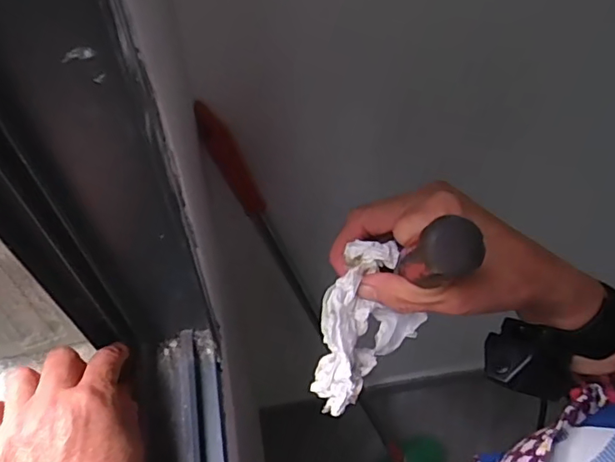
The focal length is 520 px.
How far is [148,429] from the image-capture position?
0.361 metres

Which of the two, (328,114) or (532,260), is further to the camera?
(328,114)

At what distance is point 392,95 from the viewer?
1.673ft

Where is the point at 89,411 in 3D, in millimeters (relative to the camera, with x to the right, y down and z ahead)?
(-119, 98, 282)

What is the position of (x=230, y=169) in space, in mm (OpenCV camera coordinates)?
(-77, -61, 516)

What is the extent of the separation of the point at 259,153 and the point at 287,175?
43mm

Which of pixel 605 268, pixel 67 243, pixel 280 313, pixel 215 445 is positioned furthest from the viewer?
pixel 280 313

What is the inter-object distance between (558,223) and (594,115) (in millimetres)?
148

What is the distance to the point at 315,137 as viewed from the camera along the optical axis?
0.568 metres

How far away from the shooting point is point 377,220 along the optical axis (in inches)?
11.92

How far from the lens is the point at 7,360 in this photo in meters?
0.390

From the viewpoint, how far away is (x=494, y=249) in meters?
0.279

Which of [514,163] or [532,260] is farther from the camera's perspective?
[514,163]

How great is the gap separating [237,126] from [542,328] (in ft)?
1.211

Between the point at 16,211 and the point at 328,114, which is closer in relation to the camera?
the point at 16,211

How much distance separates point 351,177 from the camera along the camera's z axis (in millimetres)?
598

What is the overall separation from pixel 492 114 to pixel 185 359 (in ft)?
1.194

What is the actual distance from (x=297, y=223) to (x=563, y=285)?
15.00 inches

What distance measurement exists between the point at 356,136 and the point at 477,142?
4.96 inches

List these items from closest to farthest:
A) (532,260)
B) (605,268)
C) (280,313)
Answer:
(532,260), (605,268), (280,313)

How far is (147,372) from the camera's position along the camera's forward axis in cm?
37.1

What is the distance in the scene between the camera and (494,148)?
539mm

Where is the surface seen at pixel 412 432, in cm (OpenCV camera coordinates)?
(24.9, 47.6, 122.3)
